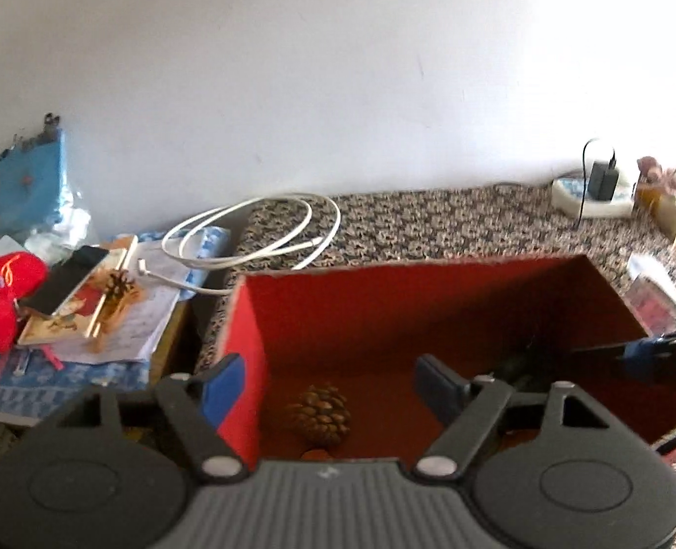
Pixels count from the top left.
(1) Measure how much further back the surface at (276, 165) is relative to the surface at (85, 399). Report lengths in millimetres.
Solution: ~555 millimeters
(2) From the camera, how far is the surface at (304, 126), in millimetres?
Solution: ~593 millimeters
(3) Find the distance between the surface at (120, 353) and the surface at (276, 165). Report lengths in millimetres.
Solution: ~416 millimeters
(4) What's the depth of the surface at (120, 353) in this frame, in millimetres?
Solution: ~377 millimeters
